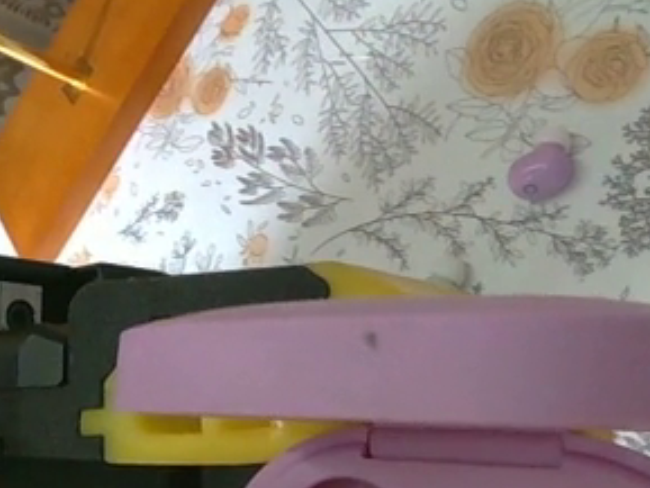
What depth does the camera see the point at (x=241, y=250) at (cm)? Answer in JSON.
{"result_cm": 41.6}
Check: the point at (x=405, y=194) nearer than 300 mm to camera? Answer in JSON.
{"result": false}
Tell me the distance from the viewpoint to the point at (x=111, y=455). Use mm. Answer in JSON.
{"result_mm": 118}
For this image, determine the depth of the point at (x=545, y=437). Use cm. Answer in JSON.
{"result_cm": 9.5}
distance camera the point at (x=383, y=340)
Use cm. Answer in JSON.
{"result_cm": 6.7}
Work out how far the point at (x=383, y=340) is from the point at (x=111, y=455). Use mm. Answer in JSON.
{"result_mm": 64}
